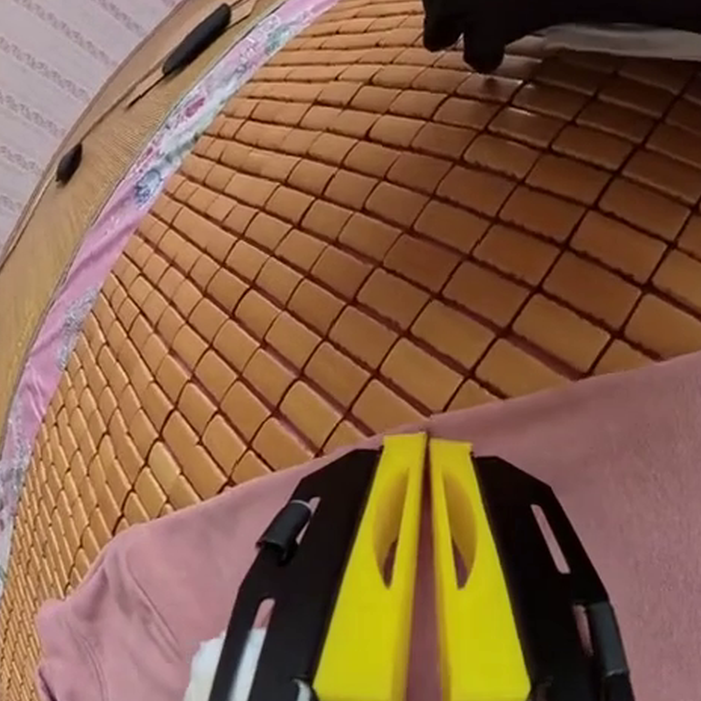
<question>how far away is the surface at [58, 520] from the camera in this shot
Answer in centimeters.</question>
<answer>Roughly 39.6 cm from the viewpoint.</answer>
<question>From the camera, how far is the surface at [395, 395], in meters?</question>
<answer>It's about 0.204 m away.</answer>
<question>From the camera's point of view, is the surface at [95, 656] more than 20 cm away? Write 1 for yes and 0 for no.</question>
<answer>1</answer>
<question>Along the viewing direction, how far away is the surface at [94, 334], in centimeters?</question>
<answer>Maybe 45.0 cm.</answer>
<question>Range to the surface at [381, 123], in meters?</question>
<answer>The camera is 0.282 m from the surface at [381, 123].</answer>
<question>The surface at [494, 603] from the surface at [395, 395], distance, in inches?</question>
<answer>Best guess: 5.6 in.</answer>
